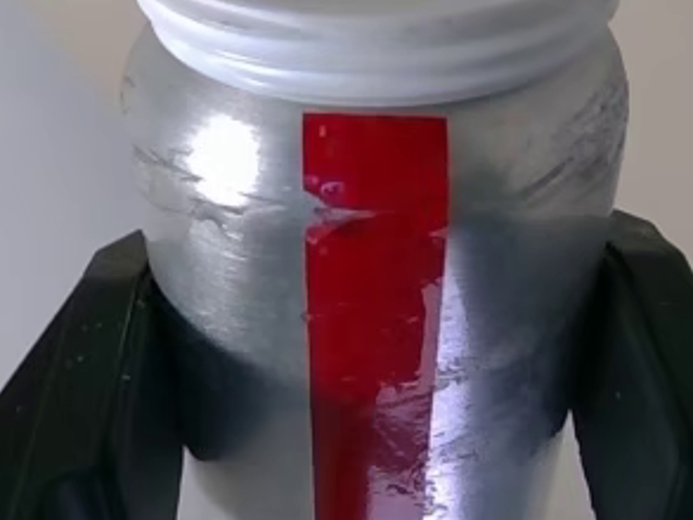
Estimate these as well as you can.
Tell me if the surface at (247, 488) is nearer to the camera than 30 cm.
Yes
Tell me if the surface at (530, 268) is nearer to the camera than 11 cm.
Yes
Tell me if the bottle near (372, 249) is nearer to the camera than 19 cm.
Yes
